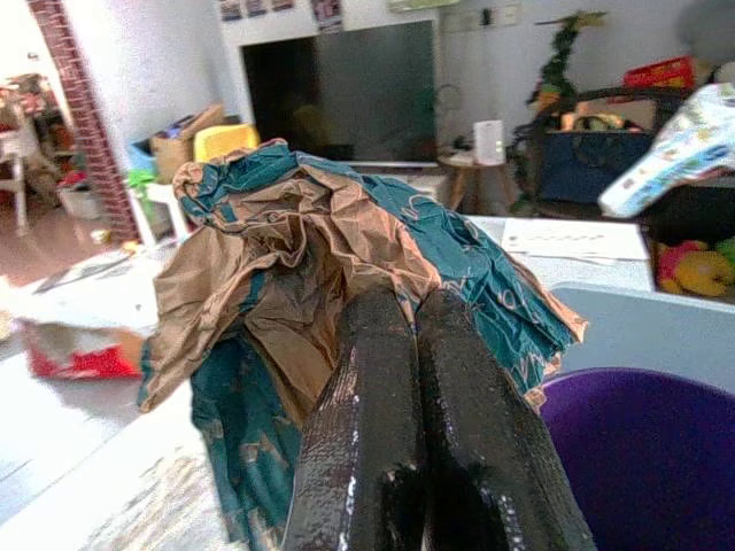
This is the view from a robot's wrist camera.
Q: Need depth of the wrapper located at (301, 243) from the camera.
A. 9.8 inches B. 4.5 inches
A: B
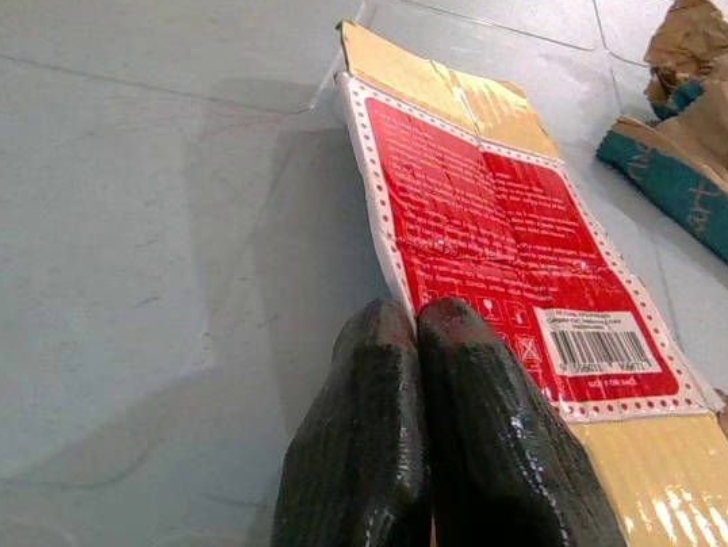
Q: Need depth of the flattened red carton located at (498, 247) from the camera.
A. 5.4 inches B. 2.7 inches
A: A
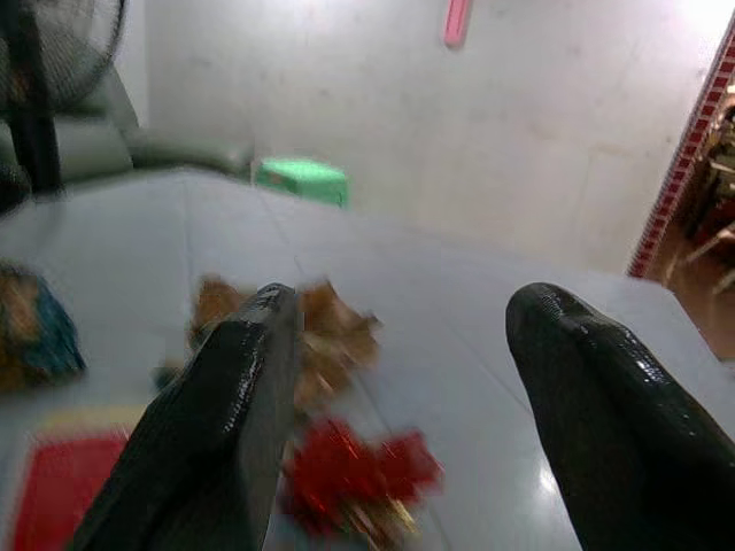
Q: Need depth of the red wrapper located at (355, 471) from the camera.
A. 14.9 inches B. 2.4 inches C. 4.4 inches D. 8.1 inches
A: D
